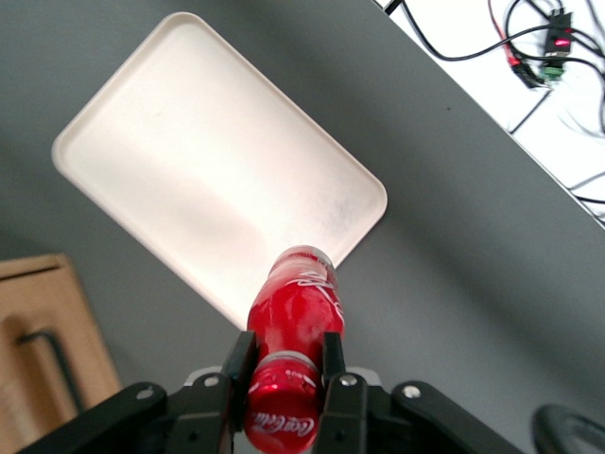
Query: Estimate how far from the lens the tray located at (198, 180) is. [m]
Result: About 0.485 m.
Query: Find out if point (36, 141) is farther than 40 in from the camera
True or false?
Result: False.
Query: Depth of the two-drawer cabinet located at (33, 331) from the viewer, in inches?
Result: About 15.5 in.
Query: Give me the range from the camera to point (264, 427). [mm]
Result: About 115 mm.
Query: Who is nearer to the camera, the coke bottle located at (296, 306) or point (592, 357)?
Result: The coke bottle located at (296, 306).
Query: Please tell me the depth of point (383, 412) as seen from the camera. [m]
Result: About 0.100 m.
